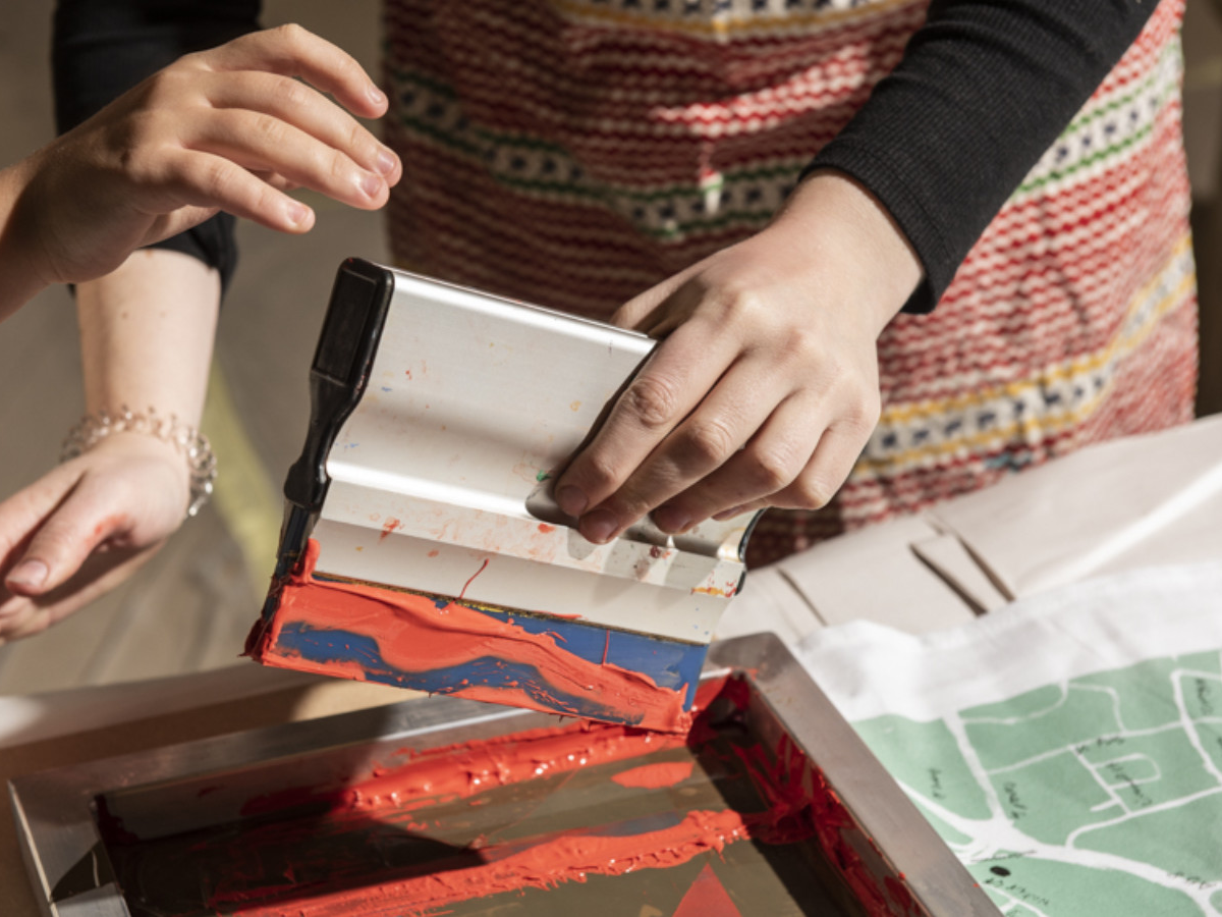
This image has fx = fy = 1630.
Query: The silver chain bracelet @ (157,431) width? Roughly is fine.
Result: approx. 7 centimeters
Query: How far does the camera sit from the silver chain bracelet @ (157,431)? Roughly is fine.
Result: approx. 80 centimeters
